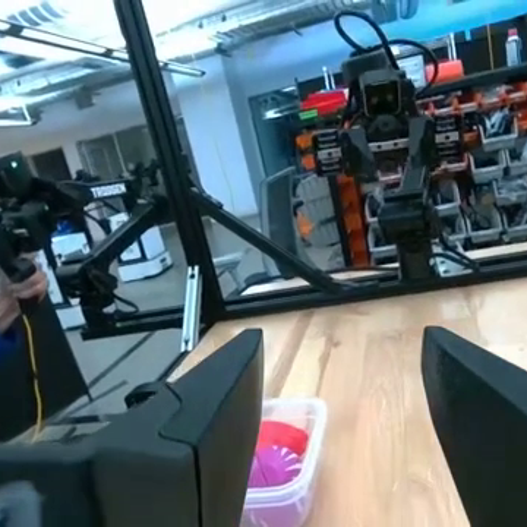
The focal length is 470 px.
Prompt: Give the distance from the end effector fingertips to the tupperware at <281, 454>. Roughly is fine.
Response: 28 cm

